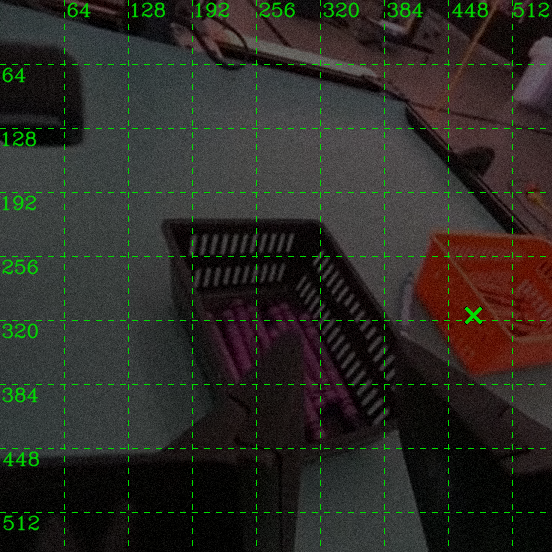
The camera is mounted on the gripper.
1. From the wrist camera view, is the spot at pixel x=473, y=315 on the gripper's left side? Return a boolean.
False
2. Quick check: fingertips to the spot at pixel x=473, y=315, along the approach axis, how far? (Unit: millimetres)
228 mm.
